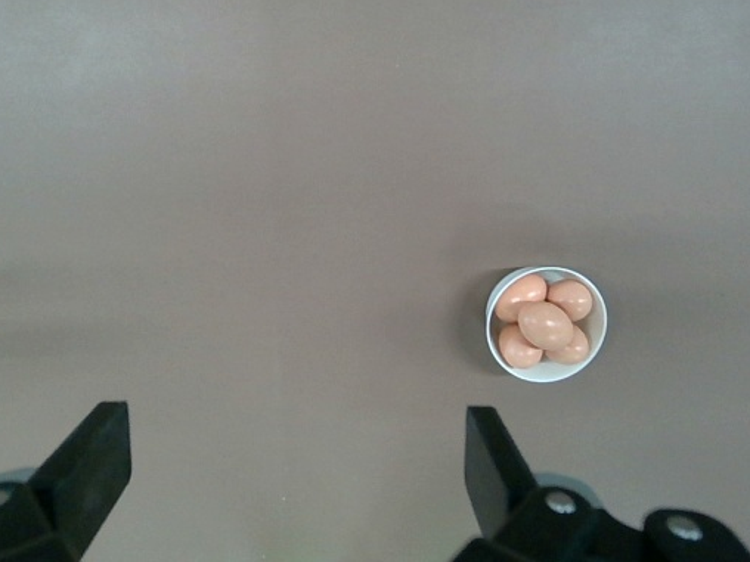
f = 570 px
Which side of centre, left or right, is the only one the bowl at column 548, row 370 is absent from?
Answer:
left
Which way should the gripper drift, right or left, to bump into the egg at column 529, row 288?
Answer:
right
